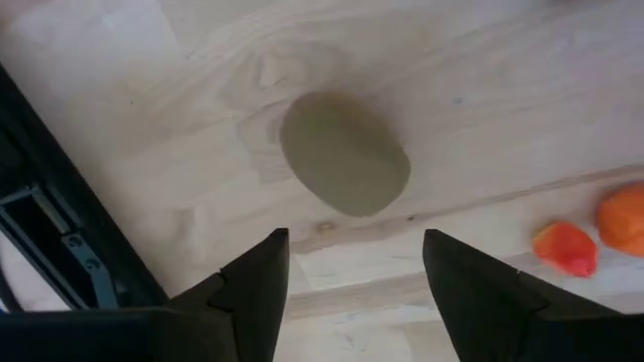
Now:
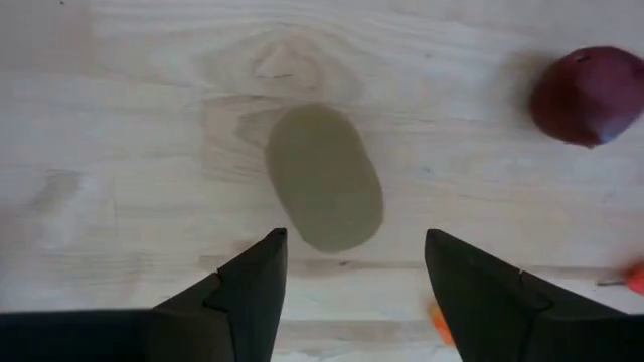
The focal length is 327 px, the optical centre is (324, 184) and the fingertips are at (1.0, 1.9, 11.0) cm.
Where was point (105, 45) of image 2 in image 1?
[163, 115]
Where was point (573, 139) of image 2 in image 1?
out of view
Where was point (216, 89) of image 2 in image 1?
[241, 113]
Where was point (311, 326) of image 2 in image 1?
[412, 279]
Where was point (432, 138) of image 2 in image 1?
[447, 67]
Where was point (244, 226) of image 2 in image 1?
[310, 209]
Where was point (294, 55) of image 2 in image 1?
[280, 58]
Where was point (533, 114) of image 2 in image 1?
out of view
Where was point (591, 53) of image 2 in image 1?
out of view
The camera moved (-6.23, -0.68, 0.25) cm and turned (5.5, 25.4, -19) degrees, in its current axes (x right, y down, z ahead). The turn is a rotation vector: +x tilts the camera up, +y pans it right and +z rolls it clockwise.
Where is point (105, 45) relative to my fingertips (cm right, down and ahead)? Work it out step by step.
In image 1: (163, 115)
Lens distortion: small
Without the rotation = (163, 115) rotated by (-5.5, -25.4, 19) degrees = (-29, 31)
Disparity in x = -29 - 105 = -134 px
Pixels from centre = -29 - 324 = -353 px
Depth = (focal length * move right - pixels from centre * move ahead) / disparity = (327 * (-6.23) - (-353) * 0.25) / (-134) = (-2037.21 - (-88.25)) / (-134) = -1948.96 / (-134) = 14.5 cm
Right of the camera: about -9.9 cm
Down from the camera: about -6.3 cm
Offset = (right, down, depth) - fingertips = (-9.9, -6.3, 14.5) - (1.0, 1.9, 11.0) = (-10.9, -8.2, 3.5) cm
If I closed now, would that point be between the fingertips? no
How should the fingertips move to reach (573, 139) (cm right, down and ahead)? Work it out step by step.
In image 1: out of view, so can't triangulate
Estimated depth: about 16.3 cm
Right of the camera: about 12.6 cm
Down from the camera: about -2.3 cm
Offset = (right, down, depth) - fingertips = (12.6, -2.3, 16.3) - (1.0, 1.9, 11.0) = (11.6, -4.2, 5.3) cm
If I closed now, would that point be between the fingertips? no
